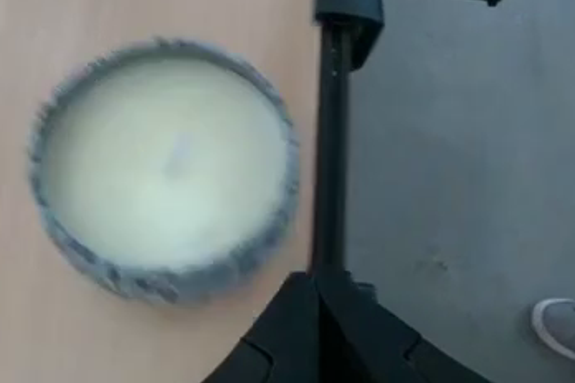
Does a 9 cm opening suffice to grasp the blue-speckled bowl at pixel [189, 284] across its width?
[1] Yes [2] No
[1]
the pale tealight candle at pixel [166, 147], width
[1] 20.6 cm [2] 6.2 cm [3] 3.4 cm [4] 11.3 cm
[2]
